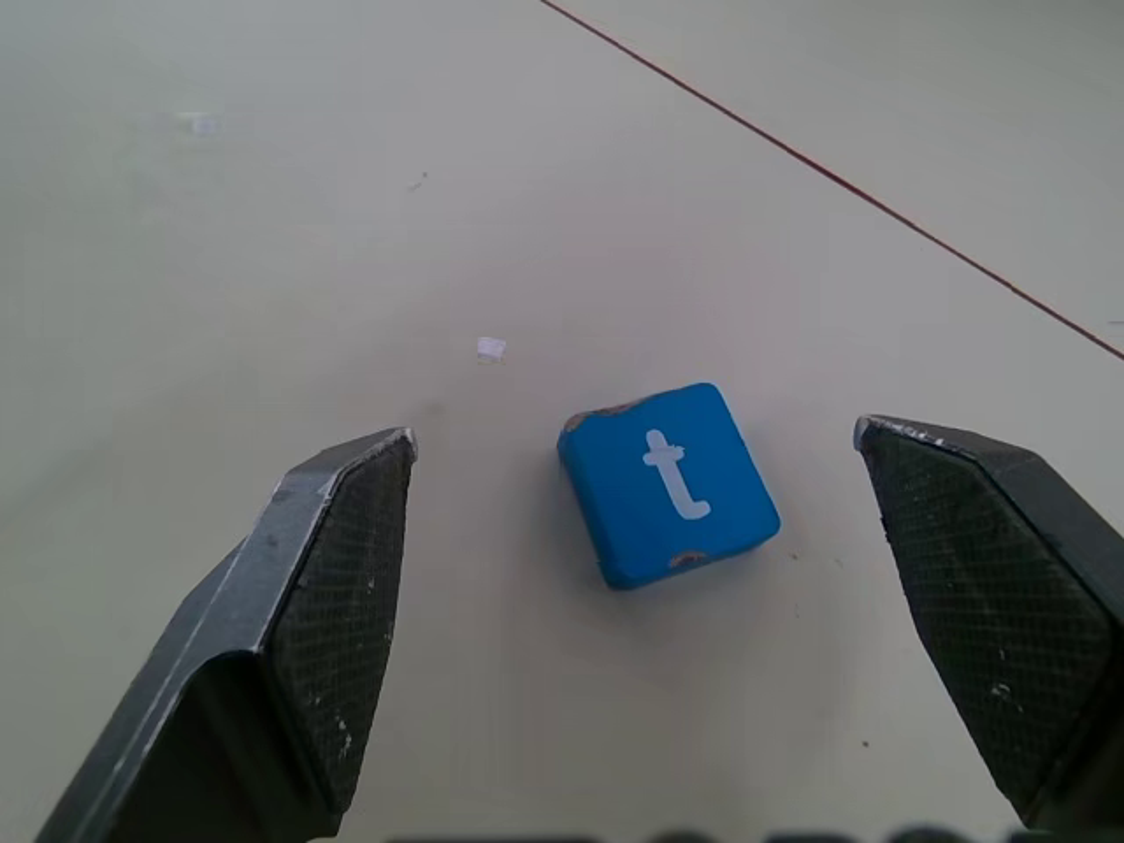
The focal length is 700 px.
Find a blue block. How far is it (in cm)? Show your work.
Pixel: (673, 499)
Edge pixels: (638, 400), (698, 565)
Apparent span = sqrt((698 - 638)^2 + (565 - 400)^2) = 176 px
Physical span: about 3.0 cm
Depth = focal length * physical span / apparent span = 700 * 3.0 / 176 = 11.9 cm
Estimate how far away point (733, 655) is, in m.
0.11
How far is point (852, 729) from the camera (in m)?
0.10
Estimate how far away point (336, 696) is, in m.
0.07
